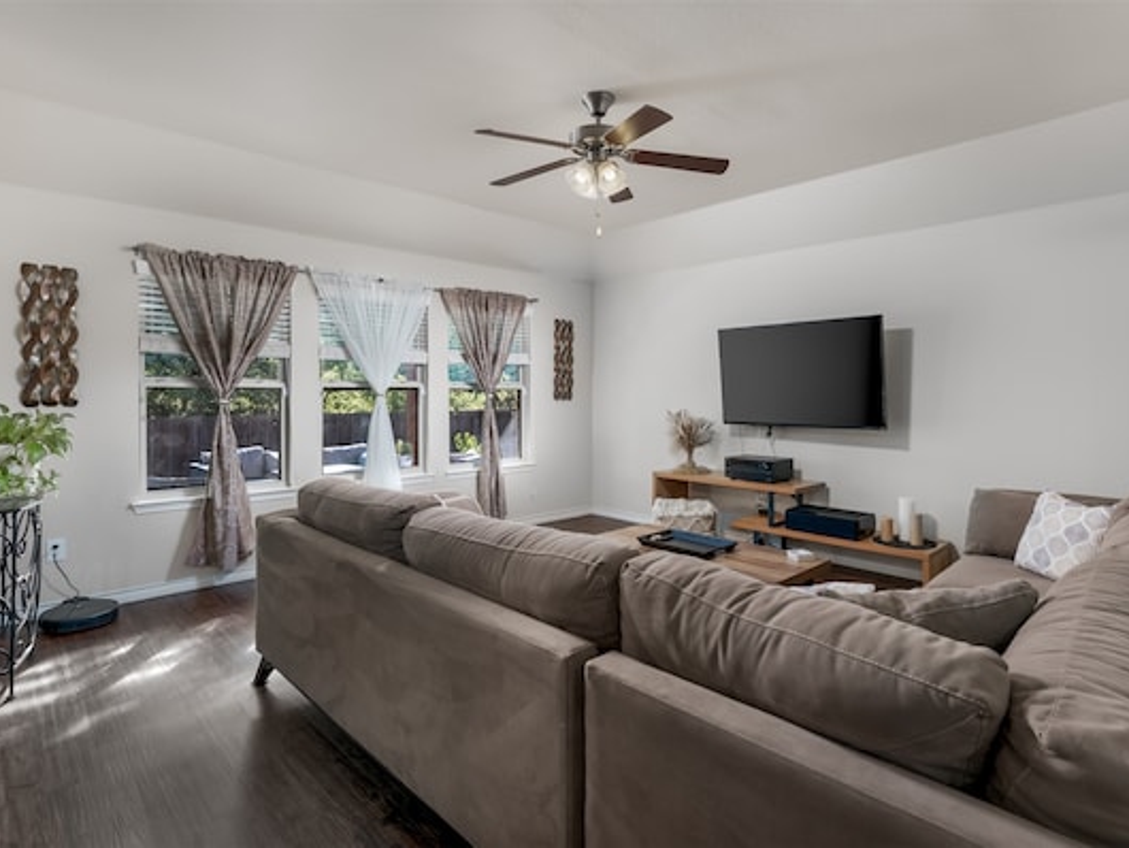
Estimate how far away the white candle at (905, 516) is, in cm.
438.3
